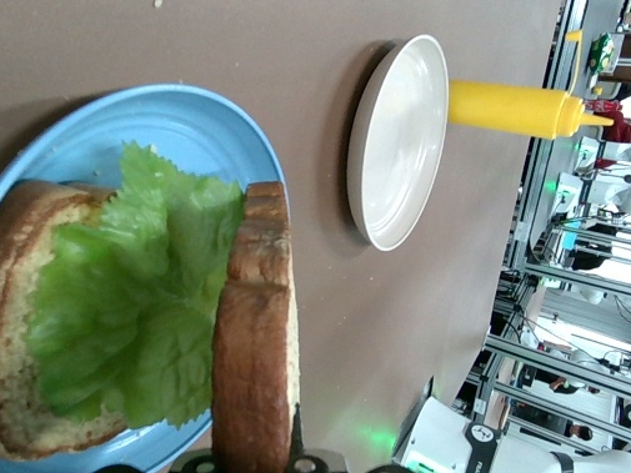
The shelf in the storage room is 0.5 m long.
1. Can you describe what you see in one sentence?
A slice of bread is held up by a gripper beside a blue plate with bread and a leafy green on it, with an off-white plate and a yellow squeeze bottle also on the table and a busy workspace in the background.
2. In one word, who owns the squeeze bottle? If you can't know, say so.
Unknown
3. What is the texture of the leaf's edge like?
Ruffled and jagged
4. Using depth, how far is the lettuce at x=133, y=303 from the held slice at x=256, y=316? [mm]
102 millimeters
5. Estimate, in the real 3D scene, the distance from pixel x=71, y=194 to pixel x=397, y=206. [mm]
392 millimeters
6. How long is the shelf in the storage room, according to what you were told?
0.5 m
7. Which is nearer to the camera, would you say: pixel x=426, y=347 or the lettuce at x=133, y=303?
the lettuce at x=133, y=303
